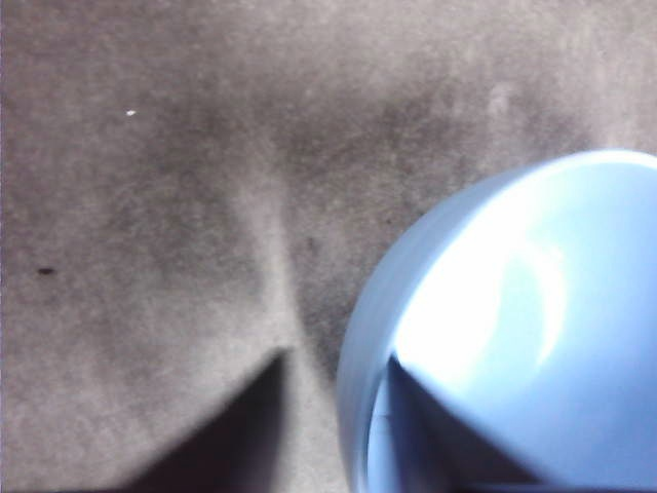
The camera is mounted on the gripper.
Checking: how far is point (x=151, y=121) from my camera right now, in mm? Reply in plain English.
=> From the viewpoint of this photo, point (x=151, y=121) is 130 millimeters away.
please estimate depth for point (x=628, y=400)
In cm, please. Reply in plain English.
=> The estimated depth of point (x=628, y=400) from the camera is 16 centimeters.
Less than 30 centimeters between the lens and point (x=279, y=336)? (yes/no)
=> yes
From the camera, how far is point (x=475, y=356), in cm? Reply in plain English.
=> Relative to the camera, point (x=475, y=356) sits at a depth of 17 centimeters.
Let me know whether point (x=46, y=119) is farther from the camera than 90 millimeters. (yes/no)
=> yes
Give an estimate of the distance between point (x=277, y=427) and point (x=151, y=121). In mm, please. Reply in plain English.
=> From point (x=277, y=427) to point (x=151, y=121) it is 89 millimeters.
